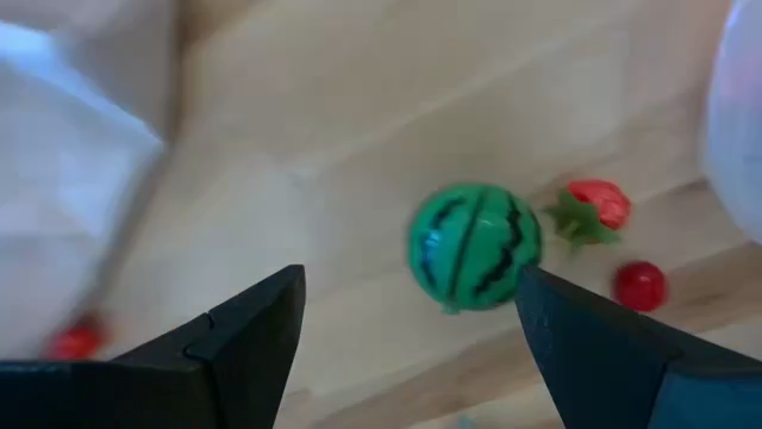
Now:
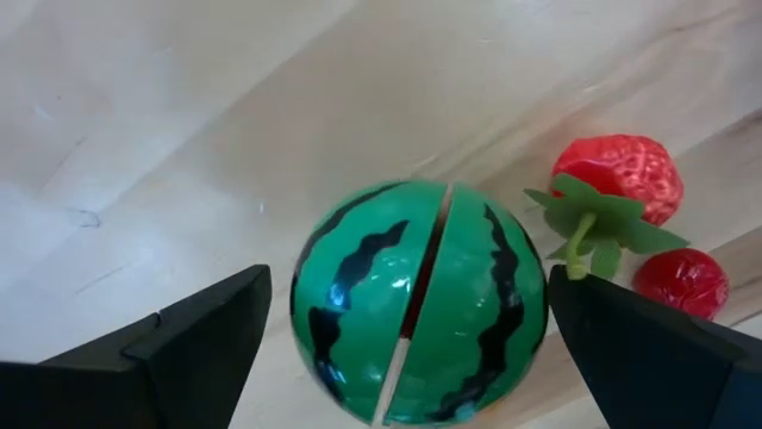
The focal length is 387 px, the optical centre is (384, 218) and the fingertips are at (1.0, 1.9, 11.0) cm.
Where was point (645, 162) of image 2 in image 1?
[609, 193]
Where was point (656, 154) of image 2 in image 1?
[614, 192]
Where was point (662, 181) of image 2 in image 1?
[616, 204]
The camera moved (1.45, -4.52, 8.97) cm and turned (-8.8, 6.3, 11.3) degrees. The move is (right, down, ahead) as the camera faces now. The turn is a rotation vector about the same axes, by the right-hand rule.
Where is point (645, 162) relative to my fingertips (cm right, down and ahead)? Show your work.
Same point in image 1: (609, 193)
Lens distortion: small
With the camera's turn undone = (609, 193) rotated by (8.8, -6.3, -11.3) degrees = (547, 97)
Disparity in x = 547 - 645 = -98 px
Pixels from centre = 547 - 384 = 163 px
Depth = (focal length * move right - pixels from centre * move ahead) / disparity = (387 * 1.45 - 163 * 8.97) / (-98) = (561.15 - 1462.11) / (-98) = -900.96 / (-98) = 9.2 cm
Right of the camera = (x - centre x) * depth / focal length = (645 - 384) * 9.2 / 387 = 6.2 cm
Down from the camera = (y - centre y) * depth / focal length = (162 - 218) * 9.2 / 387 = -1.3 cm
From the fingertips = (right, down, depth) - fingertips = (6.2, -1.3, 9.2) - (1.0, 1.9, 11.0) = (5.2, -3.2, -1.8) cm
Is that point where the fingertips would close? no
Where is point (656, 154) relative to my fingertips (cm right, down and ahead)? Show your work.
Same point in image 1: (614, 192)
Lens distortion: small
With the camera's turn undone = (614, 192) rotated by (8.8, -6.3, -11.3) degrees = (551, 95)
Disparity in x = 551 - 656 = -105 px
Pixels from centre = 551 - 384 = 167 px
Depth = (focal length * move right - pixels from centre * move ahead) / disparity = (387 * 1.45 - 167 * 8.97) / (-105) = (561.15 - 1497.99) / (-105) = -936.84 / (-105) = 8.9 cm
Right of the camera = (x - centre x) * depth / focal length = (656 - 384) * 8.9 / 387 = 6.3 cm
Down from the camera = (y - centre y) * depth / focal length = (154 - 218) * 8.9 / 387 = -1.5 cm
From the fingertips = (right, down, depth) - fingertips = (6.3, -1.5, 8.9) - (1.0, 1.9, 11.0) = (5.3, -3.4, -2.1) cm
Is that point where the fingertips would close? no
